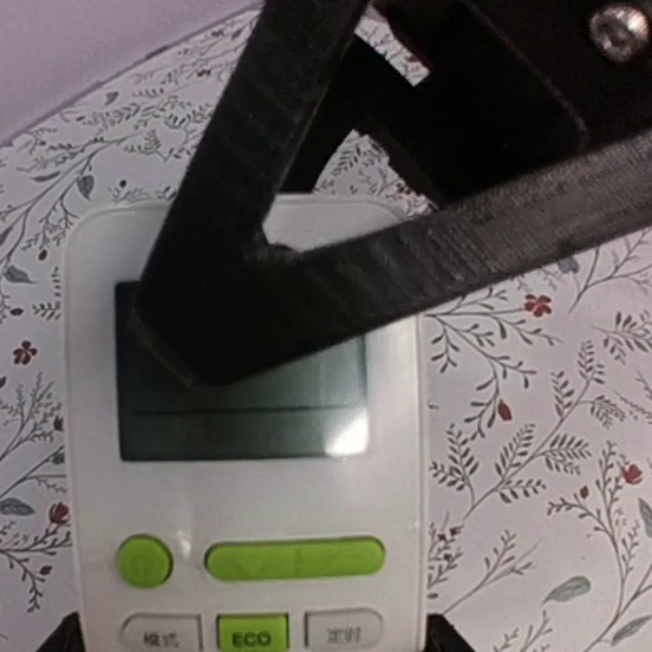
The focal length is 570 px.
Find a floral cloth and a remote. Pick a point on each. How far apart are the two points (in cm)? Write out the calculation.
Floral cloth: at (612, 394), depth ≈ 27.8 cm
Remote: at (250, 512), depth ≈ 7.8 cm
Gap in the image plane ≈ 20.1 cm
Depth gap = 27.8 - 7.8 = 20.0 cm
Distance = sqrt(gap in the image plane^2 + depth gap^2) = sqrt(20.1^2 + 20.0^2) = 28.4 cm
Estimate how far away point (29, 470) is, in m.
0.29
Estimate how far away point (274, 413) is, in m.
0.08
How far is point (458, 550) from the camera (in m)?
0.24
